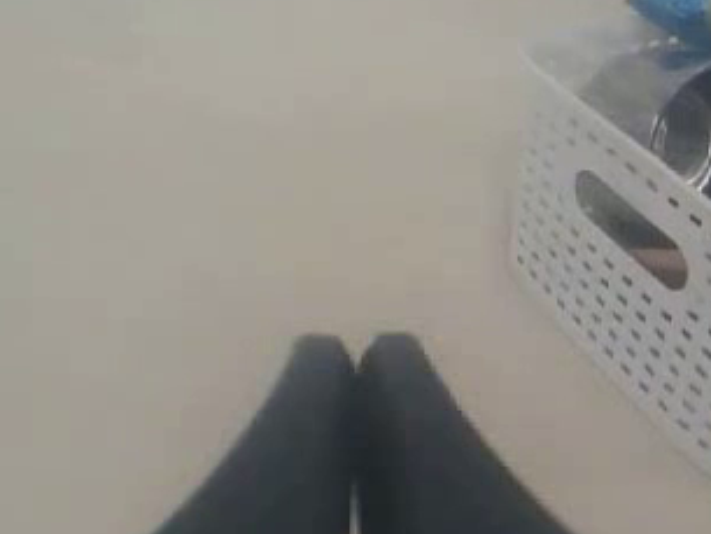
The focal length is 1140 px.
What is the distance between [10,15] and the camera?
55.3 cm

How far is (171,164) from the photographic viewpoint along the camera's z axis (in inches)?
18.60

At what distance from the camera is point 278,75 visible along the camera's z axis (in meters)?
0.542

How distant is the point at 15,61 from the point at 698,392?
1.092ft

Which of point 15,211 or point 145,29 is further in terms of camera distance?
point 145,29

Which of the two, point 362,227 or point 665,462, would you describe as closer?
point 665,462

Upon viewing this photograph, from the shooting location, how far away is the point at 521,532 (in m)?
0.080

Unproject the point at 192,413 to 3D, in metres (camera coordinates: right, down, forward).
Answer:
(-0.051, 0.045, 0.365)

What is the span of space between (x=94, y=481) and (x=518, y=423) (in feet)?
0.438

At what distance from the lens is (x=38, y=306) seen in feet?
1.291

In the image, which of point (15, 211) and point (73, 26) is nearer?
point (15, 211)

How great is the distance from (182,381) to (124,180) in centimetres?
11.5

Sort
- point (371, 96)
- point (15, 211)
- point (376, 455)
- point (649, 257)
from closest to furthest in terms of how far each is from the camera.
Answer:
point (376, 455)
point (649, 257)
point (15, 211)
point (371, 96)

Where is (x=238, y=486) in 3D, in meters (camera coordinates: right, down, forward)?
(-0.008, 0.016, 0.086)

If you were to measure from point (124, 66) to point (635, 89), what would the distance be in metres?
0.257

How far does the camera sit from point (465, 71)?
57.1 centimetres

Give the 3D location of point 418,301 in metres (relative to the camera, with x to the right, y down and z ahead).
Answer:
(0.023, 0.013, 0.422)

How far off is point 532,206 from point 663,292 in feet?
0.226

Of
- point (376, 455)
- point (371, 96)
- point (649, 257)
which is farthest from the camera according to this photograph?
point (371, 96)

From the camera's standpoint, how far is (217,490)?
86 millimetres

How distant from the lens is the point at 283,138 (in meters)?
0.498

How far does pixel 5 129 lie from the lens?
475mm

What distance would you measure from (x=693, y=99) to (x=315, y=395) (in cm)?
29.1
